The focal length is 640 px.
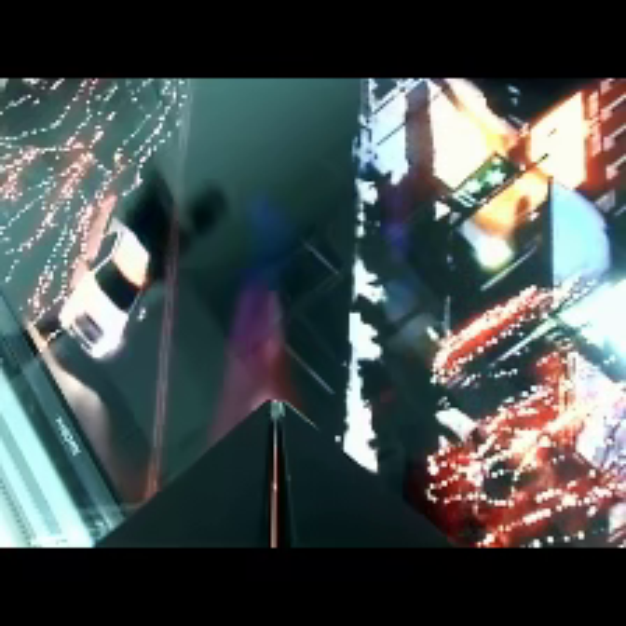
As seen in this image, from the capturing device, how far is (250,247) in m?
0.438

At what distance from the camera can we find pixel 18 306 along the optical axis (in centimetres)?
47.7

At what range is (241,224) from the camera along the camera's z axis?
0.443m

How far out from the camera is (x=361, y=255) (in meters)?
0.414

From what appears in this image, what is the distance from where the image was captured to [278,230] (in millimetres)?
435
